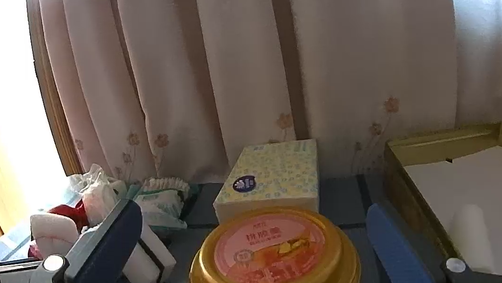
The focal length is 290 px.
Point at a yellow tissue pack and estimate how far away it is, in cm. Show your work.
Pixel: (274, 178)
Endpoints: (223, 185), (318, 174)
Size in pixels = √((318 − 223)² + (185 − 174)²) = 96 px
Physical size ≈ 9.1 cm
Distance = focal length × physical size / size in pixels = 290 × 9.1 / 96 = 27.5 cm
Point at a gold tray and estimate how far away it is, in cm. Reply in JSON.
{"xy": [500, 135], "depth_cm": 28.5}
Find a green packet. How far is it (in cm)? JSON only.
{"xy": [165, 201], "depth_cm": 28.4}
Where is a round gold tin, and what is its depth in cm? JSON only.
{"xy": [274, 268], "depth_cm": 16.1}
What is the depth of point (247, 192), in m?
0.255
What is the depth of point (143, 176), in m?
0.414
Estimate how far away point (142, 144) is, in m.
0.396
